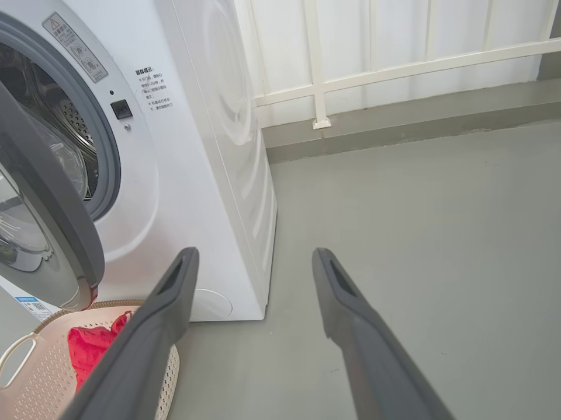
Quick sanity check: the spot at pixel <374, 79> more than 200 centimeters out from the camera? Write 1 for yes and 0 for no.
0

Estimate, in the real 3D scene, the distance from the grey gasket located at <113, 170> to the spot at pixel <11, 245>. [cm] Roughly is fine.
24

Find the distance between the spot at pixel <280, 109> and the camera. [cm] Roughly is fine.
110

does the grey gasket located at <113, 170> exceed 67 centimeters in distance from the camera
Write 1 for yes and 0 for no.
0

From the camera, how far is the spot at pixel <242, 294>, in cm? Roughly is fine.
49

